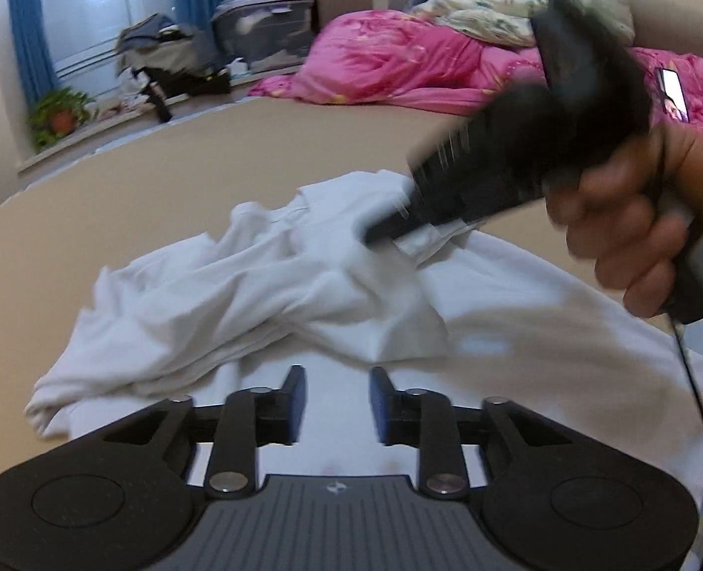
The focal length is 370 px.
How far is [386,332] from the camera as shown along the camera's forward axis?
0.24m

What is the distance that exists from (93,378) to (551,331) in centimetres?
36.2

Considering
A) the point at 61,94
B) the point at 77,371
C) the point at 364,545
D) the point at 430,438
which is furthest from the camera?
the point at 61,94

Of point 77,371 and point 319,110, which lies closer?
point 77,371

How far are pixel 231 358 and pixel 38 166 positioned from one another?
6.313ft

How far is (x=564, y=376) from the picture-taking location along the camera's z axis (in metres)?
0.23

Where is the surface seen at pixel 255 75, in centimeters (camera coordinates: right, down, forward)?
(-51.8, -115.6, 176.8)

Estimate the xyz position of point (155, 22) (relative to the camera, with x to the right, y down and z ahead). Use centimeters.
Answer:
(-110.9, -151.2, 150.7)

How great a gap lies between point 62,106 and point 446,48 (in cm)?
200.4

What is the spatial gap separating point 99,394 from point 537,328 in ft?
1.14

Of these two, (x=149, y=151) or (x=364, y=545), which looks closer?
(x=364, y=545)

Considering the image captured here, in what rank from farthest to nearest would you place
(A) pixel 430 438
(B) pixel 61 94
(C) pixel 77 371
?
(B) pixel 61 94 → (C) pixel 77 371 → (A) pixel 430 438

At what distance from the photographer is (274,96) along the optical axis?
1.32 m

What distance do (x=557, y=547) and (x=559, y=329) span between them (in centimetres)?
26.3

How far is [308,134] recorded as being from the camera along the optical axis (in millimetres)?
801

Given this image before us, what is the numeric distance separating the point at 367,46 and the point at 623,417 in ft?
3.88

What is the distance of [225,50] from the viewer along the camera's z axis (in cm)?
193.9

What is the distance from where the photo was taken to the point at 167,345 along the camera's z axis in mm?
237

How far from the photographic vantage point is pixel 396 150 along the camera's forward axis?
2.156ft

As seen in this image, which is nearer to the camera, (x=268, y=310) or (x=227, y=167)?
(x=268, y=310)

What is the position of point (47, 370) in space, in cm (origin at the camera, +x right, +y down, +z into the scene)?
(-29.2, 8.2, 26.3)

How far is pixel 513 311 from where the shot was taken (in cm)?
28.3

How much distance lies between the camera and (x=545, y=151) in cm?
11.3
